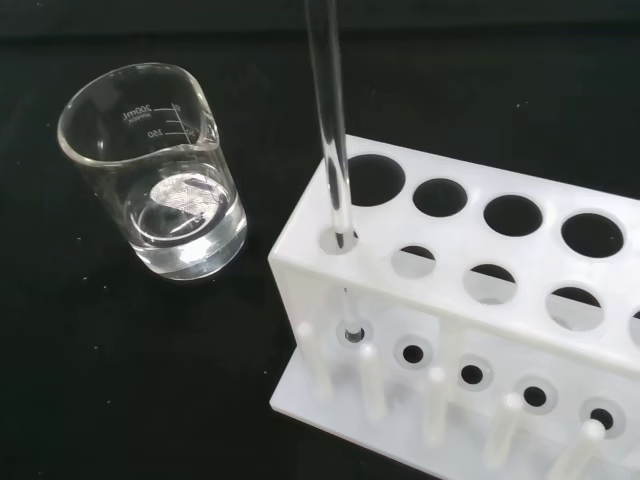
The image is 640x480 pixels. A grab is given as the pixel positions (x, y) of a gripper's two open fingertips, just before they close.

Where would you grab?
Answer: [[63, 194], [235, 119]]

